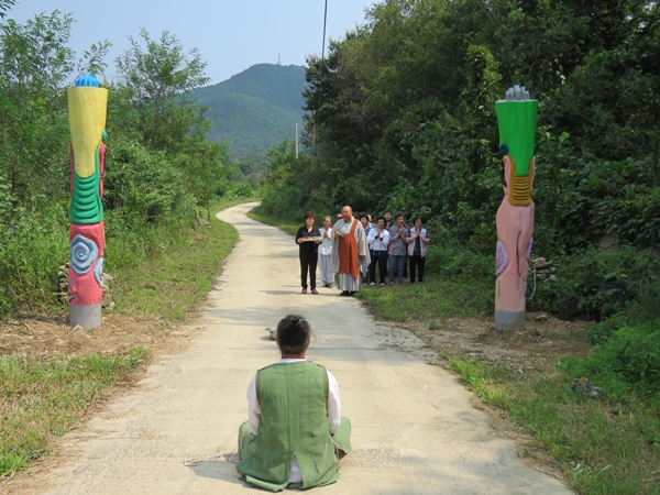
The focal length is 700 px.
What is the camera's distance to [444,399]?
666 centimetres

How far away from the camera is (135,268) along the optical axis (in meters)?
14.5

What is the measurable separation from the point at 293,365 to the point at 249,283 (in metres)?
10.8

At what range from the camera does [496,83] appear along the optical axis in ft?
56.7

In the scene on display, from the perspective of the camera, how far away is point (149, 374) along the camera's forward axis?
24.3 ft

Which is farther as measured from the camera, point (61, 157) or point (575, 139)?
point (575, 139)

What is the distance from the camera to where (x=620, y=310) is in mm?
9602

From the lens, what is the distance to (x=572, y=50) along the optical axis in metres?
16.7

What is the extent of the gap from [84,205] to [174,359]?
8.43 feet

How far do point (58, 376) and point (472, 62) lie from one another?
45.6 feet

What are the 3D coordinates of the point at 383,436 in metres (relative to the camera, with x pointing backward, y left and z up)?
(-5.60, -0.43, -1.50)

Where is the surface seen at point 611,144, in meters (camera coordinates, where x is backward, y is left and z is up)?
(-15.14, -6.06, 2.22)

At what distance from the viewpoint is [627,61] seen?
15.6 meters

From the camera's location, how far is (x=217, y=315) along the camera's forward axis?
36.6 feet

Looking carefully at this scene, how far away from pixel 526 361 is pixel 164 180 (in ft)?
49.2

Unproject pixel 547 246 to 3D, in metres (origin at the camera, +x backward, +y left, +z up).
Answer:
(-13.20, -4.08, 0.01)

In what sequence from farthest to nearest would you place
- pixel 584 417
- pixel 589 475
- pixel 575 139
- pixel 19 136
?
pixel 575 139 > pixel 19 136 > pixel 584 417 > pixel 589 475

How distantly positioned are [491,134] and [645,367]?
12.3m

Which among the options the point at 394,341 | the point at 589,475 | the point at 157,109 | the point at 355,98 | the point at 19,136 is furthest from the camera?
the point at 355,98

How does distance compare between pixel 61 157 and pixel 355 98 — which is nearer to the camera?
pixel 61 157

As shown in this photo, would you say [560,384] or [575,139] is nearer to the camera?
[560,384]

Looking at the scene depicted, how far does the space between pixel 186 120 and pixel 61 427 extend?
22.3 meters

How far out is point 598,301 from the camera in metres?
10.0
